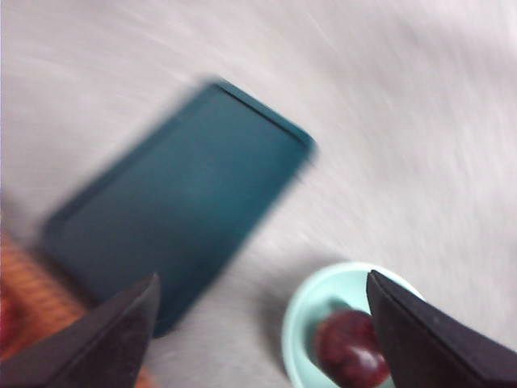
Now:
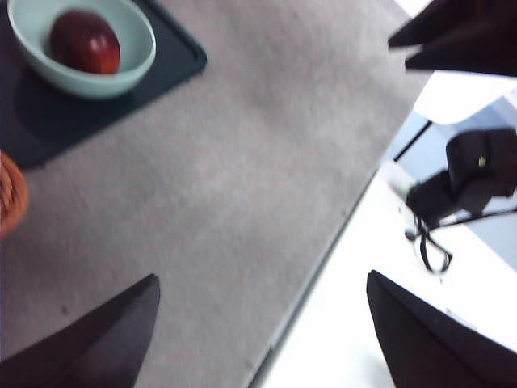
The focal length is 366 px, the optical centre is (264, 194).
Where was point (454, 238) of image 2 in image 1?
out of view
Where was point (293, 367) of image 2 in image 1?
out of view
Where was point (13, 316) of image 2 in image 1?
out of view
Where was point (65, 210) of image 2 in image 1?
[197, 376]
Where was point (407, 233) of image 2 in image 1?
out of view
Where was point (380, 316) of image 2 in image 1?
on the gripper
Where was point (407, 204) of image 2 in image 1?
out of view
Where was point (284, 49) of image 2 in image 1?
[408, 90]
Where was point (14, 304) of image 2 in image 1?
out of view
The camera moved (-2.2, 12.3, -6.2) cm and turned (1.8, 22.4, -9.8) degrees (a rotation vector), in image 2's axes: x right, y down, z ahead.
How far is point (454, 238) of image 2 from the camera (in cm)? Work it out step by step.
In image 1: out of view, so can't triangulate
Depth ≈ 55.2 cm
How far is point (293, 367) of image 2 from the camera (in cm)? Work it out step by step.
In image 1: out of view, so can't triangulate
Depth ≈ 34.6 cm
